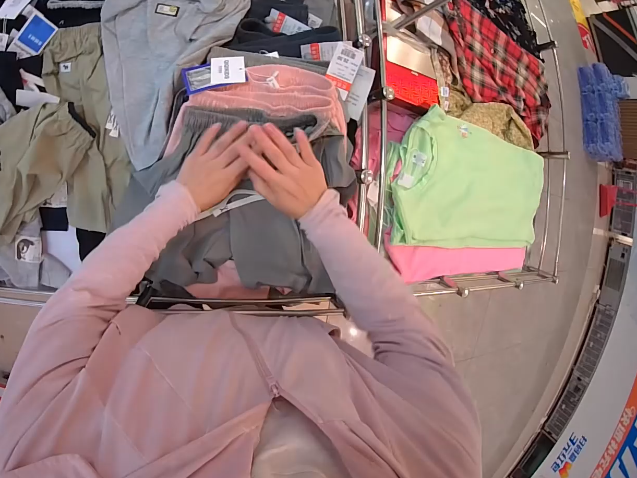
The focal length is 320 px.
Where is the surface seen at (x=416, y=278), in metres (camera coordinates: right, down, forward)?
(0.212, 0.081, 0.658)

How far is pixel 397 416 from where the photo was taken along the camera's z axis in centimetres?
25.1

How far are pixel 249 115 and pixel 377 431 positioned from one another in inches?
17.44

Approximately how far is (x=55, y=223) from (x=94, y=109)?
9.54 inches

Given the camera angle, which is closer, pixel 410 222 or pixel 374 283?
pixel 374 283

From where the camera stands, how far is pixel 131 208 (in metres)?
0.509

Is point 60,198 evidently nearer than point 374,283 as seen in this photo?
No

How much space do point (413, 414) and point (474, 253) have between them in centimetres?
61.8

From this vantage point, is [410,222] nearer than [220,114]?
No

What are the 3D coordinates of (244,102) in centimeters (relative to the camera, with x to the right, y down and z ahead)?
(-10.6, -21.2, 45.5)

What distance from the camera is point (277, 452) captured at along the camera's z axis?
185mm

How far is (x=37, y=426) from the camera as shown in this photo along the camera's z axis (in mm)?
123

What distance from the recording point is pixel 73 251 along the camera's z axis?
48.5 centimetres

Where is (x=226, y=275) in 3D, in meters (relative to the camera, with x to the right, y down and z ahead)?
(-0.169, 0.069, 0.573)

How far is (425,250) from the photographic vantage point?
68.9 centimetres

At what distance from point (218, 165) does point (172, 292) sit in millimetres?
288

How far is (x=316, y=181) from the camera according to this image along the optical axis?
44.4cm

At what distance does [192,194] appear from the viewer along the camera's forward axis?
0.425 m

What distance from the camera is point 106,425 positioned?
156 millimetres

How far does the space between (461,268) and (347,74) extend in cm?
54.3

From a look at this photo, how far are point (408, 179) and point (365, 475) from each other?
0.555 meters
